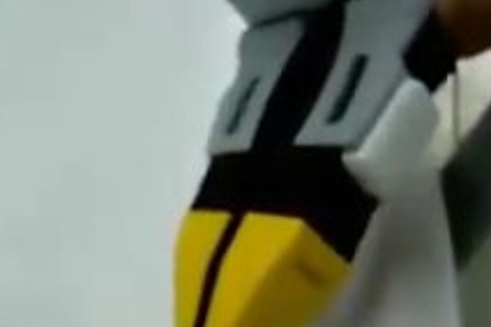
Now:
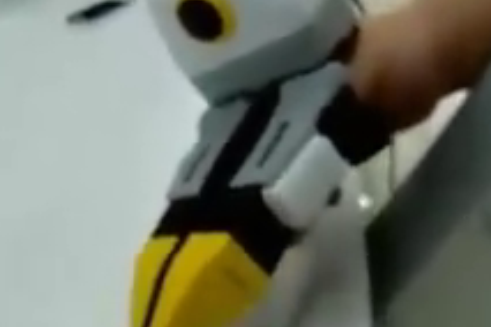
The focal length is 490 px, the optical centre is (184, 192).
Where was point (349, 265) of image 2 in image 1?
[419, 222]
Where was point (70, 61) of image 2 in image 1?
[101, 18]
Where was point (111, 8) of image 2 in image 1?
out of view
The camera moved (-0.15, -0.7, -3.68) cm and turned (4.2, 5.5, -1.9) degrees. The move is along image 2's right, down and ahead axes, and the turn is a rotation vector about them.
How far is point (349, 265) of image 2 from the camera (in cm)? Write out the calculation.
In image 1: (419, 222)
Lens distortion: too large to triangulate
Depth ≈ 25.0 cm
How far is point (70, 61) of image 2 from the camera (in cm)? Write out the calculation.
In image 1: (101, 18)
Lens distortion: too large to triangulate
Depth ≈ 49.1 cm
